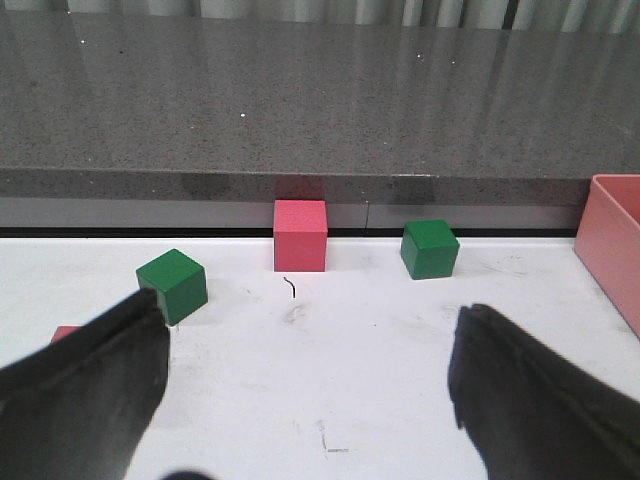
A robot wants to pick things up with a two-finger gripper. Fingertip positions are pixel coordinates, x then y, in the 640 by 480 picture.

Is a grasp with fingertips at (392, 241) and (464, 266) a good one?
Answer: Yes

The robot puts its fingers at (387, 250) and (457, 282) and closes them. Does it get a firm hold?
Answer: No

